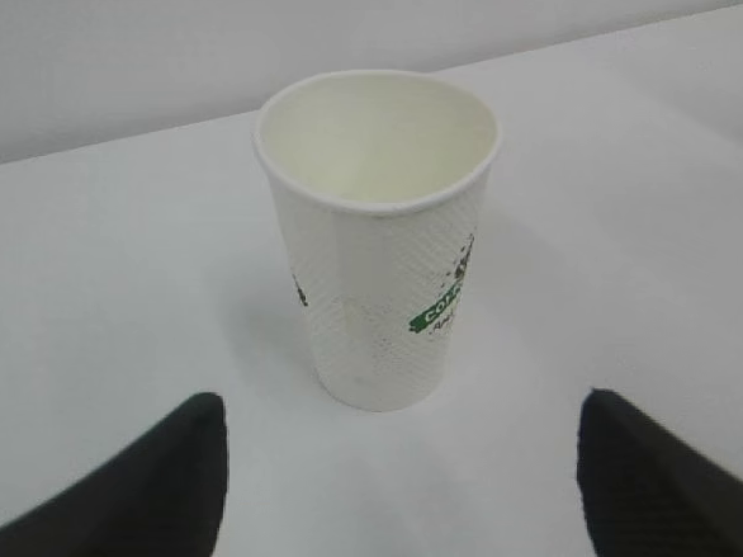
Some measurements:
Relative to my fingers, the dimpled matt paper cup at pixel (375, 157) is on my left.
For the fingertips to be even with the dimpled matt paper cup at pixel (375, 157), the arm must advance 6.1 in.
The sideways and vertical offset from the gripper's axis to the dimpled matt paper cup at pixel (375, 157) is 0.4 in to the left and 1.1 in up.
